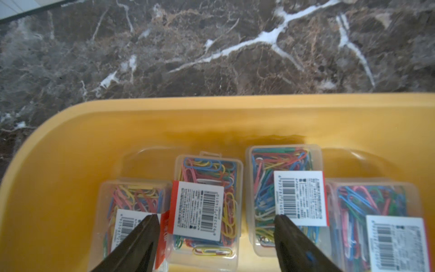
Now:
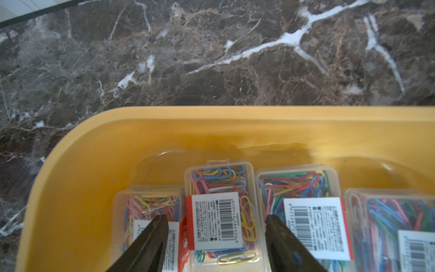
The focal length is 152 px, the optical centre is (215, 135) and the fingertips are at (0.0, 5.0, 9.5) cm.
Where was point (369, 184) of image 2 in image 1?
[341, 174]
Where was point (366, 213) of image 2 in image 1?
[338, 201]
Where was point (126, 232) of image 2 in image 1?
[109, 223]
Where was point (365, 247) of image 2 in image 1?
[337, 233]
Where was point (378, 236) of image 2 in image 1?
[349, 221]
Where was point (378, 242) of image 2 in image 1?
[349, 227]
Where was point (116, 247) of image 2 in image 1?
[98, 235]
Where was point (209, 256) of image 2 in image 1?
[187, 244]
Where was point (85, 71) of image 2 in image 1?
[67, 71]
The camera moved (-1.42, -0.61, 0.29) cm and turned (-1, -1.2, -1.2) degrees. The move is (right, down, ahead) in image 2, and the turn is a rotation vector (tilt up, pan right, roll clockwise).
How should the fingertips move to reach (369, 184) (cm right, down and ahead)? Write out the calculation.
Match in image 1: (341, 174)
Lens distortion: small
Corrected for the turn = (341, 174) rotated by (1, 1.2, 1.2) degrees = (345, 175)
Shift in x = 345 - 369 = -24 px
Pixels from centre = 345 - 215 = 130 px
Depth = (focal length × move right - pixels from centre × move ahead) / shift = (152 × (-1.42) - 130 × 0.29) / (-24) = (-215.84 - 37.7) / (-24) = -253.54 / (-24) = 10.6 cm
Right of the camera ≈ 10.8 cm
Down from the camera ≈ 3.2 cm
Offset = (right, down, depth) - fingertips = (10.8, 3.2, 10.6) - (0.0, 5.0, 9.5) = (10.8, -1.8, 1.1) cm
Would the fingertips close on that exact spot? no
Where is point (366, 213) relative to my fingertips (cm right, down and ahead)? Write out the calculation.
Match in image 1: (338, 201)
Lens distortion: small
Corrected for the turn = (338, 201) rotated by (1, 1.2, 1.2) degrees = (341, 202)
Shift in x = 341 - 366 = -25 px
Pixels from centre = 341 - 215 = 126 px
Depth = (focal length × move right - pixels from centre × move ahead) / shift = (152 × (-1.42) - 126 × 0.29) / (-25) = (-215.84 - 36.54) / (-25) = -252.38 / (-25) = 10.1 cm
Right of the camera ≈ 10.1 cm
Down from the camera ≈ 4.8 cm
Offset = (right, down, depth) - fingertips = (10.1, 4.8, 10.1) - (0.0, 5.0, 9.5) = (10.1, -0.2, 0.6) cm
Would the fingertips close on that exact spot? no
